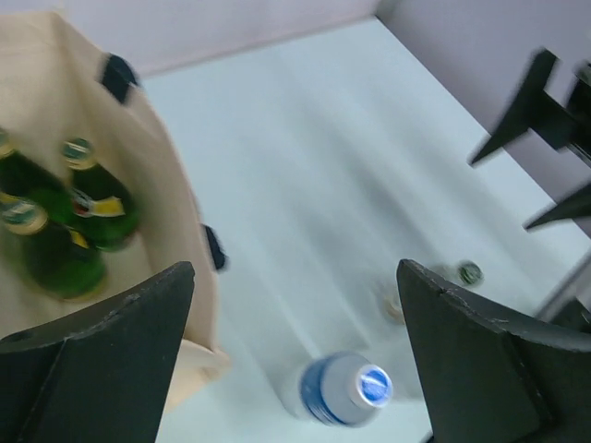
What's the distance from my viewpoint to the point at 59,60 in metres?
0.330 meters
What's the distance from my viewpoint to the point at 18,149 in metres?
0.371 meters
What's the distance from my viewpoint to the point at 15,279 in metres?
0.362 meters
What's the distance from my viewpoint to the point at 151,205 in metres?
0.411 meters
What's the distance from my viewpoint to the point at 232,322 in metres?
0.475 meters
